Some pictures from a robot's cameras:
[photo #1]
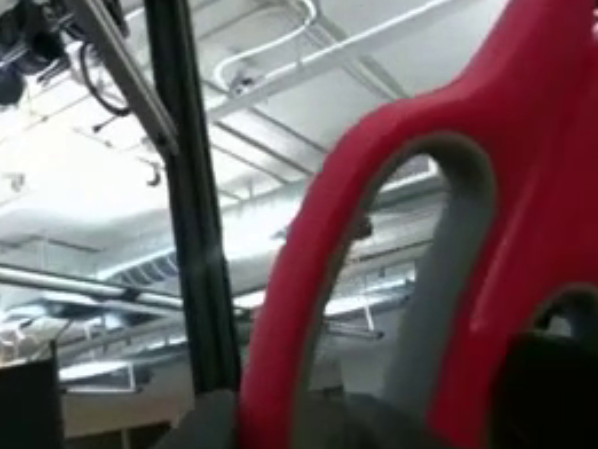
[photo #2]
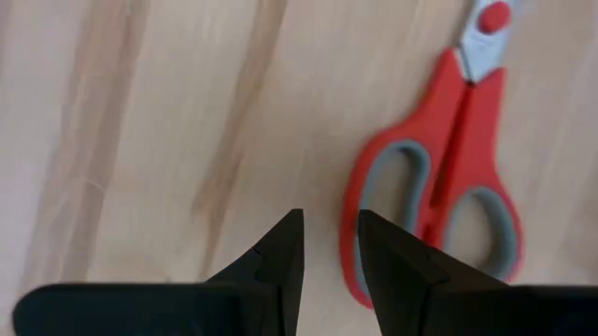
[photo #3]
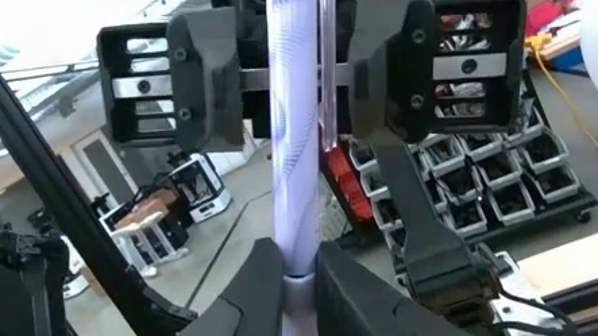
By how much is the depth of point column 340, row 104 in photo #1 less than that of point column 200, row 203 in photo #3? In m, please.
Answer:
1.43
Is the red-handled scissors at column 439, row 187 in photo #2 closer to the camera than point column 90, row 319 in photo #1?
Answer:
Yep.
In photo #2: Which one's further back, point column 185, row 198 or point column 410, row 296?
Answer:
point column 185, row 198
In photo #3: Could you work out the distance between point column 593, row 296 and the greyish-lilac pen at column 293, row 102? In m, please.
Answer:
0.57
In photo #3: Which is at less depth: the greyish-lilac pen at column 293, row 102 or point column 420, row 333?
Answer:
point column 420, row 333
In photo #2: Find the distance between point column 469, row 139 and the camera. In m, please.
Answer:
0.11
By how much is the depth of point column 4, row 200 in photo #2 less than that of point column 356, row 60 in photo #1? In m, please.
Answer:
3.57
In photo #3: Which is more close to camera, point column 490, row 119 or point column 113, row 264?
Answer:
point column 490, row 119
